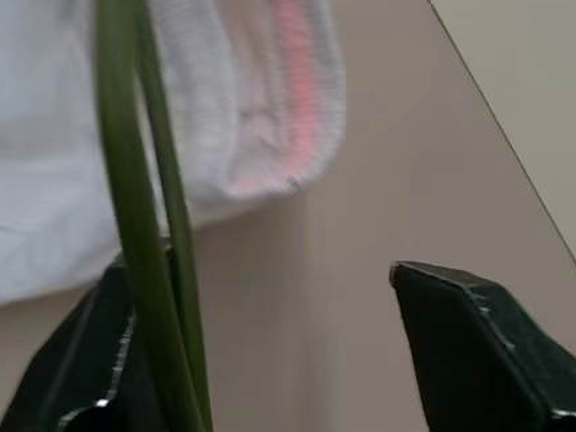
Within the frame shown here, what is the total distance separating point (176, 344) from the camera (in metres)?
0.07

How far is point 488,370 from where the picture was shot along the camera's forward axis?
0.07 metres

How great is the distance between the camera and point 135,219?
0.06 meters

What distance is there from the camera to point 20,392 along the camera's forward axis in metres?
0.06

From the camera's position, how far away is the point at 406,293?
95mm

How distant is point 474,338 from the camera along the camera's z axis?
2.81 inches

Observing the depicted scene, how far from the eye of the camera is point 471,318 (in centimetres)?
7.2

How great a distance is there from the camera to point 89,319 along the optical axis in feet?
0.22
